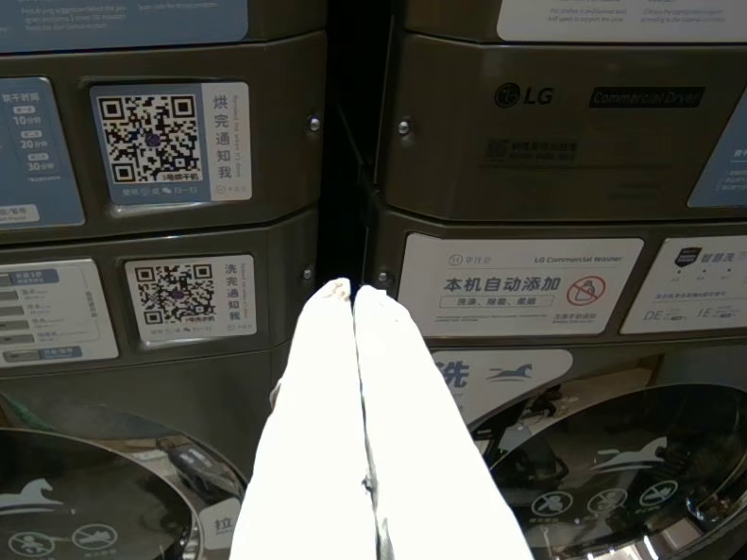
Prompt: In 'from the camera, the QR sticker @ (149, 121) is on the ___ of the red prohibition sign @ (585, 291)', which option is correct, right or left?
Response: Left.

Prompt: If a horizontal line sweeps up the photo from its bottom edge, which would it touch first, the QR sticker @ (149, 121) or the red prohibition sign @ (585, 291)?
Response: The red prohibition sign.

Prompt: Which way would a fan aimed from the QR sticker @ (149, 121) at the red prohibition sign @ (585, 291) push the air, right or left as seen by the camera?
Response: Right.

